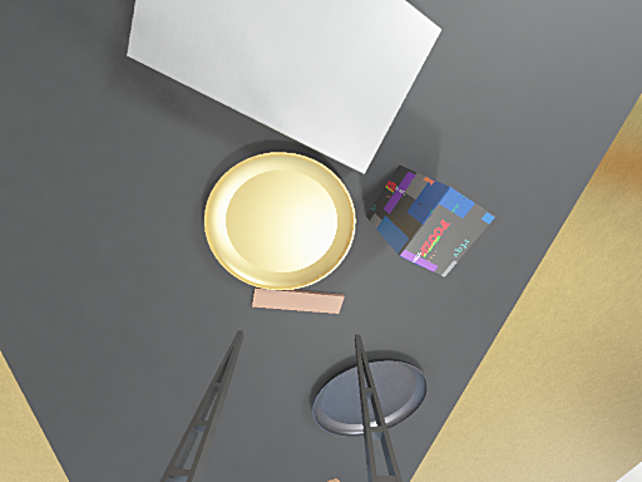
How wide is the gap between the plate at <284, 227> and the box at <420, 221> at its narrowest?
0.6 in

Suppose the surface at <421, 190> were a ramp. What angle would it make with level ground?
90 degrees

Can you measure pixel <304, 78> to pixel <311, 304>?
9.6 in

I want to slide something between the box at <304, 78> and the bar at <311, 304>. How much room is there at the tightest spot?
6.2 in

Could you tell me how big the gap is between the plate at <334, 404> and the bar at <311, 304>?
3.9 in

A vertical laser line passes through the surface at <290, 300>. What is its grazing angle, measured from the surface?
90 degrees

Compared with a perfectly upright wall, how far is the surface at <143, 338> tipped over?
90 degrees

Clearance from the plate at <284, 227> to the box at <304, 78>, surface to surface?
0.4 in

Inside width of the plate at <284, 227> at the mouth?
6.0 in

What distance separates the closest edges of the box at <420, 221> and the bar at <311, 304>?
4.1 in

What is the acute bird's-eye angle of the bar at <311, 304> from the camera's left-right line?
13 degrees

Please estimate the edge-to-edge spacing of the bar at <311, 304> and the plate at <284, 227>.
0.4 in

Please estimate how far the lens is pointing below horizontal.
62 degrees

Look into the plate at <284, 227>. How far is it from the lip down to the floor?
0.4 in

